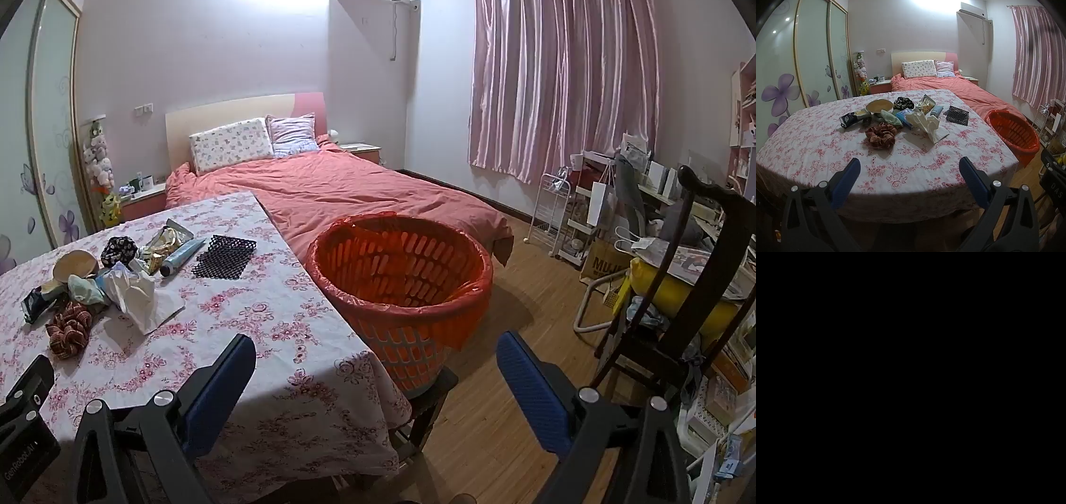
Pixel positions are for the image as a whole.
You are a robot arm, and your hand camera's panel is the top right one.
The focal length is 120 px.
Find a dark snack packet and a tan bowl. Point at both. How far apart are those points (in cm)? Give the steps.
Dark snack packet: at (851, 119), depth ≈ 36.8 cm
Tan bowl: at (879, 106), depth ≈ 38.3 cm
Difference in the image plane ≈ 10.6 cm
Depth difference = 38.3 - 36.8 = 1.5 cm
Distance = √(difference in the image plane² + depth difference²) = √(10.6² + 1.5²) = 10.7 cm
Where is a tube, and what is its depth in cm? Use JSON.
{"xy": [936, 110], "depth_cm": 40.4}
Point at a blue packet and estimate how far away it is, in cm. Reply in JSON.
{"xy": [902, 114], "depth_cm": 36.5}
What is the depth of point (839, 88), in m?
1.59
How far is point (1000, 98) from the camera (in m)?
2.37
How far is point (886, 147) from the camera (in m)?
0.28
